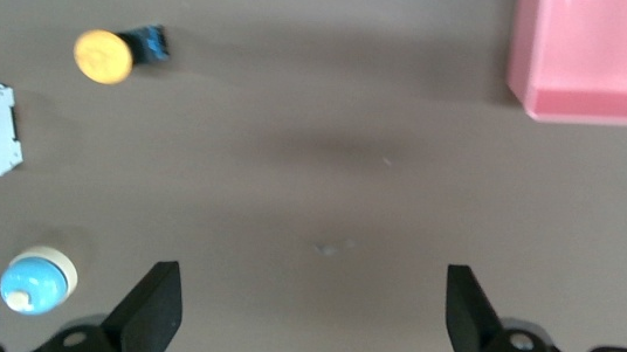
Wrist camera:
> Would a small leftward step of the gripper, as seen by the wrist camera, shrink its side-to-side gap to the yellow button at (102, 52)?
Yes
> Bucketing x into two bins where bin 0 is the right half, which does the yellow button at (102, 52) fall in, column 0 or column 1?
Column 1
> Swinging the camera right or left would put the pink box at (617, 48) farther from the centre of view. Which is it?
Left
